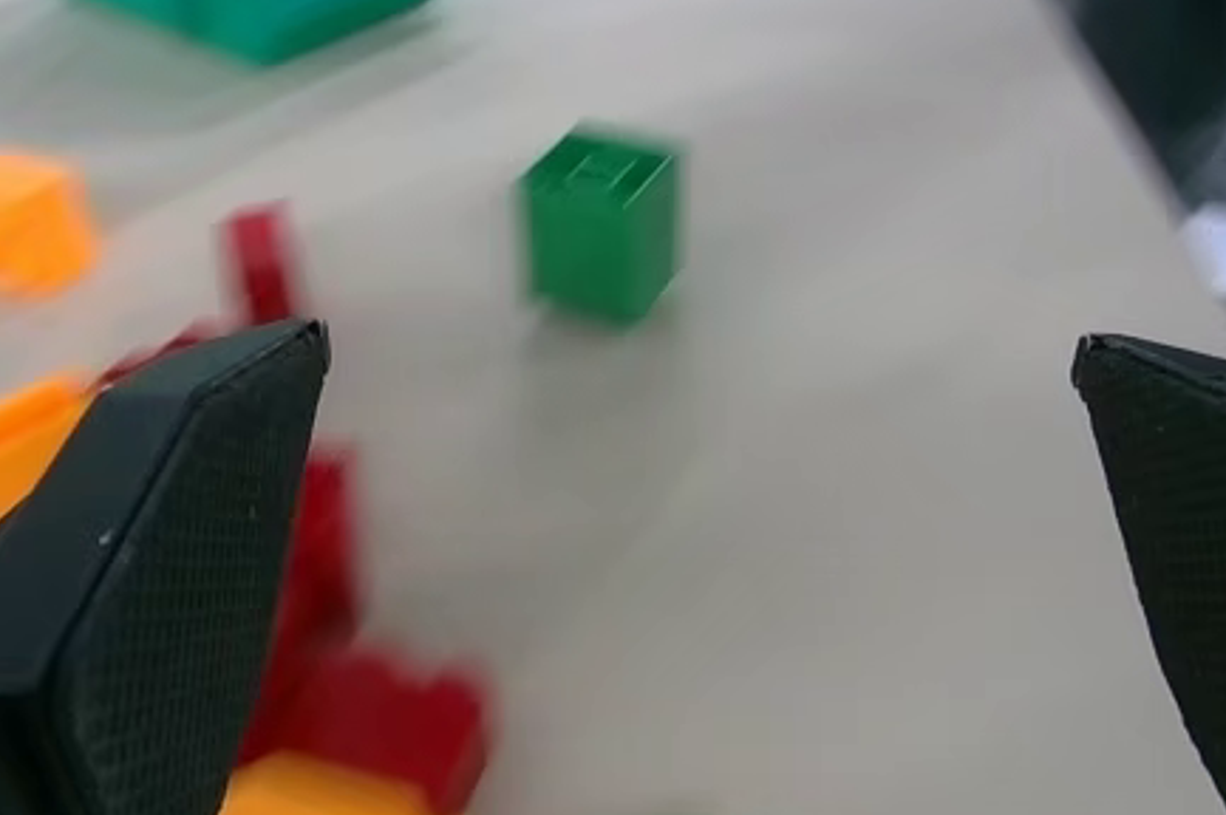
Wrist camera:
Looking at the green block at column 601, row 199, how wide is it? 40 mm
